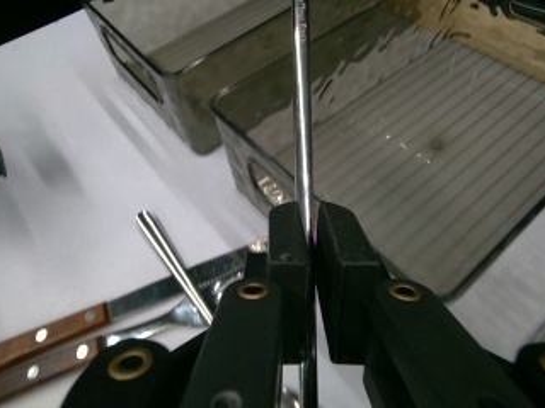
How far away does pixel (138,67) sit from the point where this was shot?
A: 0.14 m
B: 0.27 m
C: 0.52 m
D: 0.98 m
B
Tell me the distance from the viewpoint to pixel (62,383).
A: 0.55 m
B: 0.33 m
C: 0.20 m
C
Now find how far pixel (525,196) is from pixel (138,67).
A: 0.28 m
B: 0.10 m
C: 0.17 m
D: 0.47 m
A
